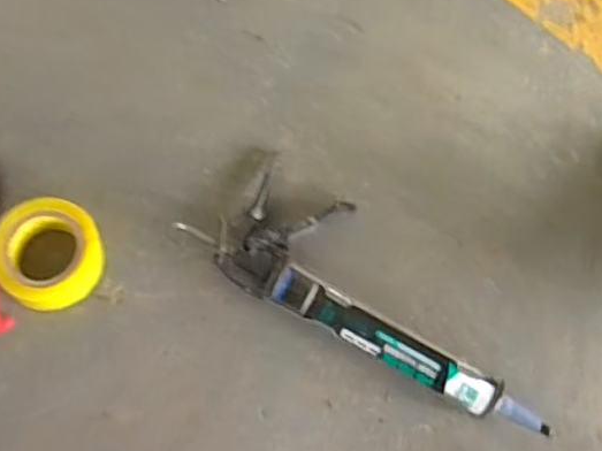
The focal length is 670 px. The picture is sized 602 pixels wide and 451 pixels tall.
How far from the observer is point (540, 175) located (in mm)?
854

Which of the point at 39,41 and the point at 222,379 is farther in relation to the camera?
the point at 39,41

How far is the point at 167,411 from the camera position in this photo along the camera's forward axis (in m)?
0.71

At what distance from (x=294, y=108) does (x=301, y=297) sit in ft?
0.81

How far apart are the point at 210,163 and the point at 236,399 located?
27.8 centimetres

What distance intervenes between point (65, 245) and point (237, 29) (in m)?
0.36

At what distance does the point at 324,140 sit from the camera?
2.721 feet

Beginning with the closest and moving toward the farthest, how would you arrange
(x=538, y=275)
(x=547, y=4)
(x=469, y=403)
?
(x=469, y=403) < (x=538, y=275) < (x=547, y=4)

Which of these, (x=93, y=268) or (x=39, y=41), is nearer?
(x=93, y=268)

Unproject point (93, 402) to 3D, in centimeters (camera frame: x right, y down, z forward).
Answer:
(-21.4, 18.2, 68.7)

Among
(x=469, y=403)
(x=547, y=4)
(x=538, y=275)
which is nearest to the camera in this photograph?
(x=469, y=403)

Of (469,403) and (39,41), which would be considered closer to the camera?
(469,403)

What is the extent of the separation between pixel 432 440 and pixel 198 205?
1.171ft

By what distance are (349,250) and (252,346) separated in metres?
0.15

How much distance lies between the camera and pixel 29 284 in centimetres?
69.7

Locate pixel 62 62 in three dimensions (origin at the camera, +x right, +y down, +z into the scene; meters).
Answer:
(-0.309, -0.211, 0.830)

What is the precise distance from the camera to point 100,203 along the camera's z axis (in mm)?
764

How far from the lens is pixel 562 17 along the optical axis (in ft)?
3.10

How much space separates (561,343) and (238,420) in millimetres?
363

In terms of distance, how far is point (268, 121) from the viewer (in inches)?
32.95

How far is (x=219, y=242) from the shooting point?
0.74 meters

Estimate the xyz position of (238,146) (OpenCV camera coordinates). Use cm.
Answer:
(-7.7, -9.8, 82.3)

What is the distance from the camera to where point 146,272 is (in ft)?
2.46
